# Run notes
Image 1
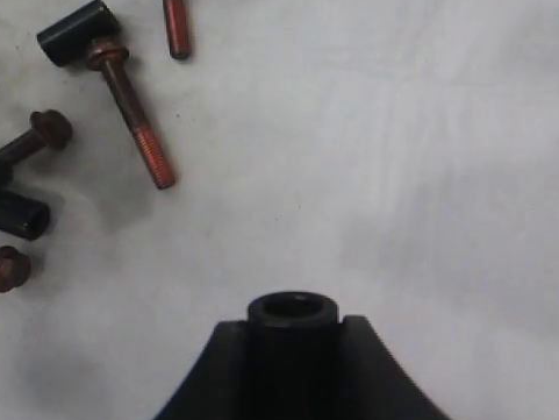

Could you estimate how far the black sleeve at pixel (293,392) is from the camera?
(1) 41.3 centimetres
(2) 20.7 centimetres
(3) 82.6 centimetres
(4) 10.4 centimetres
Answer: 4
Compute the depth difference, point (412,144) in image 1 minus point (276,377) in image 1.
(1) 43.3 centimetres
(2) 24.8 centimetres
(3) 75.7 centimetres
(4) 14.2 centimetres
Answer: 4
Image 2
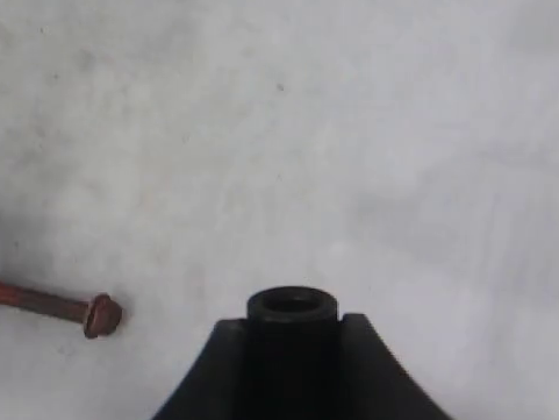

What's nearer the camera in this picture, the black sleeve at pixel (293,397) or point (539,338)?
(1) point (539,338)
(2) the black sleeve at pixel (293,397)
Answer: 2
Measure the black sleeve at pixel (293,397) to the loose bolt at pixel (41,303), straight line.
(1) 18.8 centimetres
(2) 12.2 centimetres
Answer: 1
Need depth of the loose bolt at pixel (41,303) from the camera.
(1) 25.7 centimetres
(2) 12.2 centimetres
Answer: 1
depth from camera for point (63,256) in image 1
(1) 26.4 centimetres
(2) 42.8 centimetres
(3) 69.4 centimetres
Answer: 1
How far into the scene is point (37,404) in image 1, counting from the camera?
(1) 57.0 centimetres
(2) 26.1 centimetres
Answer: 2
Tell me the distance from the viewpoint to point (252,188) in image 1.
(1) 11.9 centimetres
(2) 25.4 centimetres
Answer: 2
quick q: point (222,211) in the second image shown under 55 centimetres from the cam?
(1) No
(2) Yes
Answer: 2
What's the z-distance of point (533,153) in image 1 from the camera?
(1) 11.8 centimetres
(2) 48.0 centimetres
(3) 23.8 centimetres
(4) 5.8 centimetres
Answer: 3
